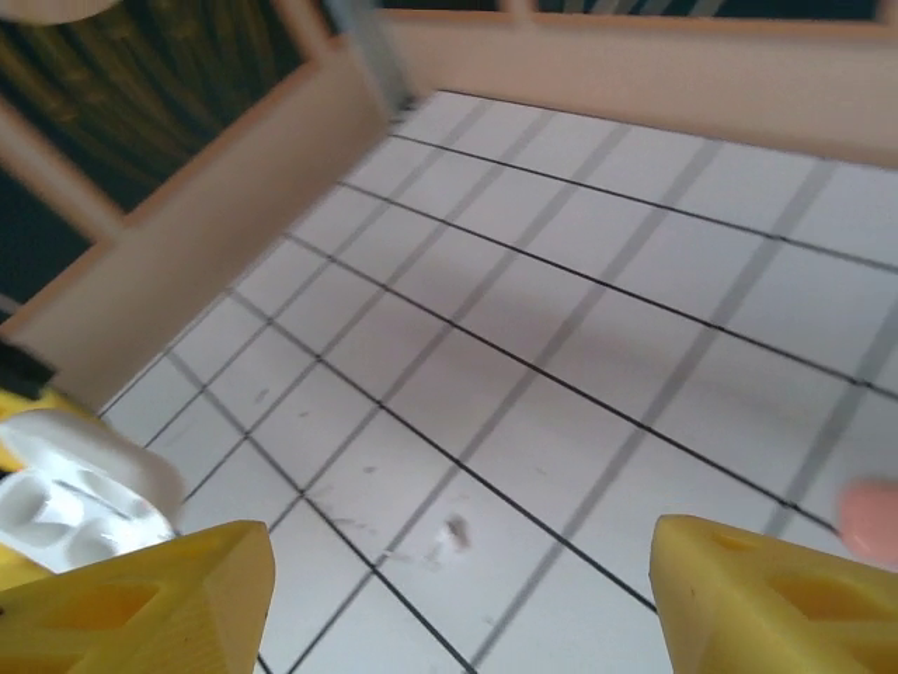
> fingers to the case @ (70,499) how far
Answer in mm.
125 mm
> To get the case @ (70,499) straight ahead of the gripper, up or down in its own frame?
down
